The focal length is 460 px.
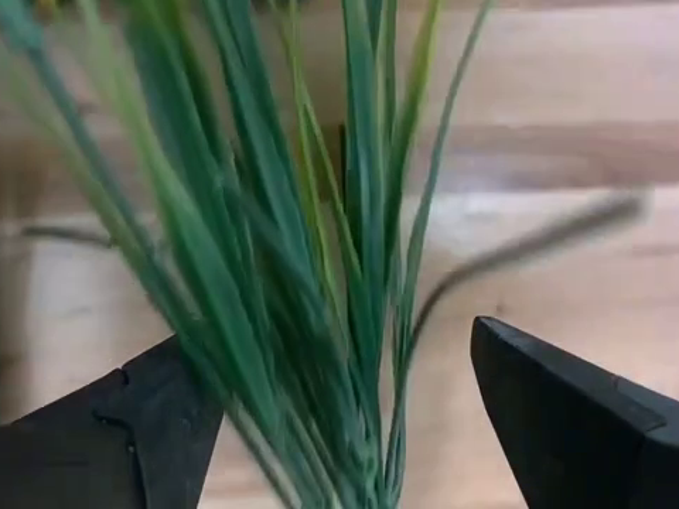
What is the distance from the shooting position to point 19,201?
106 mm

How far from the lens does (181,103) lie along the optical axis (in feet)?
0.325

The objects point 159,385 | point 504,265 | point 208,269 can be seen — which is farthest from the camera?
point 504,265

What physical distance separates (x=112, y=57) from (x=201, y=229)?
0.147ft

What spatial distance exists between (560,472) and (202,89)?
0.102 meters

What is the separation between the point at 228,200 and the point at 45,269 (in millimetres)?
51

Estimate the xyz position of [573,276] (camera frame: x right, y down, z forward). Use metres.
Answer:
(0.061, 0.006, 0.122)

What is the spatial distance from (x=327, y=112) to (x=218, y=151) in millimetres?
27

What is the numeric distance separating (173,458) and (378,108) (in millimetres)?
84

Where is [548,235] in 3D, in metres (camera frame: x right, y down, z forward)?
(0.053, -0.005, 0.120)

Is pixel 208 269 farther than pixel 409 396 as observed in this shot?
No

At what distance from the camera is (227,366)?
98 millimetres

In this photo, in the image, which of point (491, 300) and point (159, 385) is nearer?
point (159, 385)

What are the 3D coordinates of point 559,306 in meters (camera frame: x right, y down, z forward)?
(0.058, 0.014, 0.123)

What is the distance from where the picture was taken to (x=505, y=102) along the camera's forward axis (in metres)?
0.113

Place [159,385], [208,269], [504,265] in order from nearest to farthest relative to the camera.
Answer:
[159,385]
[208,269]
[504,265]

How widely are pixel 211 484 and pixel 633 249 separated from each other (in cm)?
12.9

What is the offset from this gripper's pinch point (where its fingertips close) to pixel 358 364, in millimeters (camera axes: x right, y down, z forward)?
(0, 7, 4)

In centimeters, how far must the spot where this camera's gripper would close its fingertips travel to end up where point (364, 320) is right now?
0.5

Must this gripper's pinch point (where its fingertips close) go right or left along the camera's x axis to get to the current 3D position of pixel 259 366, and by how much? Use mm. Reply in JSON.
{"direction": "left", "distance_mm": 23}

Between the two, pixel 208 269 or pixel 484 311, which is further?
pixel 484 311

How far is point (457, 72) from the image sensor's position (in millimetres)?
111

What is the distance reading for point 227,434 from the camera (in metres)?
0.121

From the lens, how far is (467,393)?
4.92 inches

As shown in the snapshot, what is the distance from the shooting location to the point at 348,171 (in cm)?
10.9

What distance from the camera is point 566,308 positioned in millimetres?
123

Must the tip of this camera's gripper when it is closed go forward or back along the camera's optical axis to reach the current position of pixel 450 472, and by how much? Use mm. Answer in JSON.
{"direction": "forward", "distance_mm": 19}
